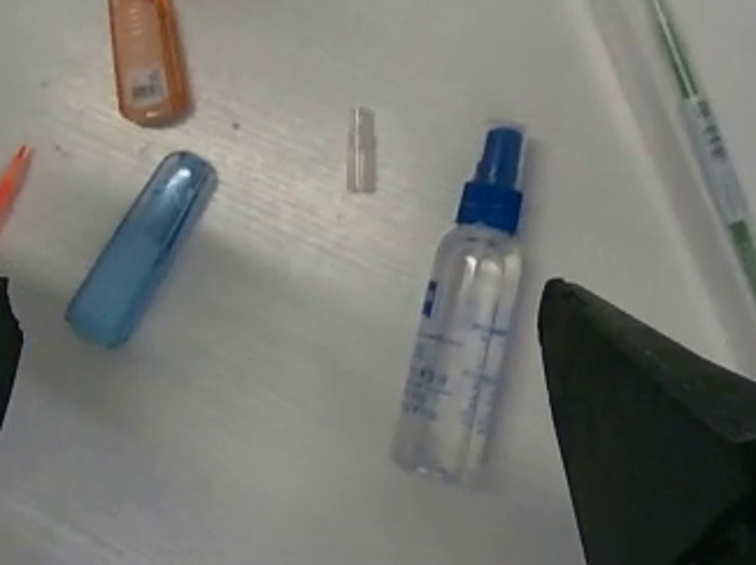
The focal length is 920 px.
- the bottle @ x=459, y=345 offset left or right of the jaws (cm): 5.7 right
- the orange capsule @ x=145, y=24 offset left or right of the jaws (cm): 6.3 left
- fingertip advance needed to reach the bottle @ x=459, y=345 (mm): 83
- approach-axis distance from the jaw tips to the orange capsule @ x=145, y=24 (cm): 20.8
